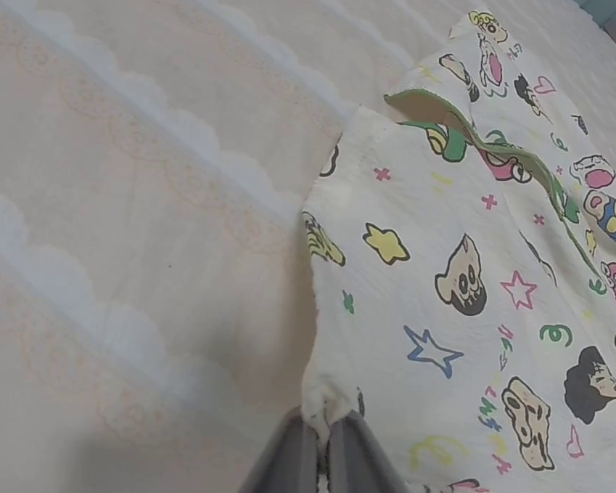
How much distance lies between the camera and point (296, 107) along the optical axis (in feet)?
0.59

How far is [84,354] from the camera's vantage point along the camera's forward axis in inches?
4.16

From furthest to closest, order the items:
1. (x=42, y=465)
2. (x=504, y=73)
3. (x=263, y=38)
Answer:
(x=504, y=73)
(x=263, y=38)
(x=42, y=465)

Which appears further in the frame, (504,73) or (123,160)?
(504,73)

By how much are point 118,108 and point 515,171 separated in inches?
8.68

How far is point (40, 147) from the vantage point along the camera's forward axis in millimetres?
118

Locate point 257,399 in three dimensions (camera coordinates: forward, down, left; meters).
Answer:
(0.123, 0.052, 0.017)

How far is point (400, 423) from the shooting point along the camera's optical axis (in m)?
0.13

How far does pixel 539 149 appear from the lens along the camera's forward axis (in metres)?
0.26

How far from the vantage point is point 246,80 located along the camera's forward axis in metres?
0.17

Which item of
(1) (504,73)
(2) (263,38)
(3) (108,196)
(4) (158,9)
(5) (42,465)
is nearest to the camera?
(5) (42,465)

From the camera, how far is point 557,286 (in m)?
0.20

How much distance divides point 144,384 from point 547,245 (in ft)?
0.76

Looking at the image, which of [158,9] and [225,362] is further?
[158,9]

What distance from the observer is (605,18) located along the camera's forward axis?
1.09m

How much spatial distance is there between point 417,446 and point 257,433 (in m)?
0.06

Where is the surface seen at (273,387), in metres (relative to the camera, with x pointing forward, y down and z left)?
(0.127, 0.049, 0.012)

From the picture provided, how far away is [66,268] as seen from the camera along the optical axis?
111 mm

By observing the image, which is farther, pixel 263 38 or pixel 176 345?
pixel 263 38

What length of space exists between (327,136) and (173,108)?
0.07 m

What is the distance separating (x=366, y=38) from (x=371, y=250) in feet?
0.52

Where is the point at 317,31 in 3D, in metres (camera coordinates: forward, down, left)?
(0.207, -0.130, -0.005)

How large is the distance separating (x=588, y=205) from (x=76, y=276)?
1.078ft
